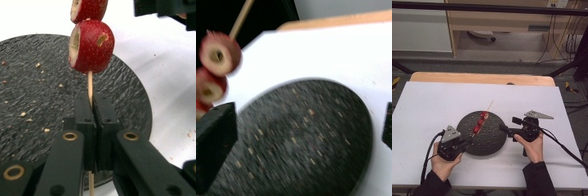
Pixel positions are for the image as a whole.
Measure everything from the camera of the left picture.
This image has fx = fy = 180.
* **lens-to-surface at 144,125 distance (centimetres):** 19.1
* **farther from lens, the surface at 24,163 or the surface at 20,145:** surface at 20,145
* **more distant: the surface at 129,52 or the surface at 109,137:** surface at 129,52
